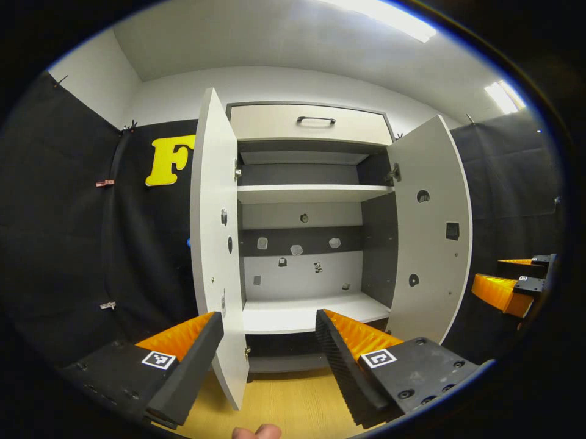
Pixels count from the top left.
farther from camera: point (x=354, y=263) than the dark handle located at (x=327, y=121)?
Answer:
yes
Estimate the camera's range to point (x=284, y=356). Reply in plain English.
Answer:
The distance from the camera to point (x=284, y=356) is 556 mm.
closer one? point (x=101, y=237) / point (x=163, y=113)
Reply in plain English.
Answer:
Measured from the camera, the closer of point (x=101, y=237) and point (x=163, y=113) is point (x=101, y=237).
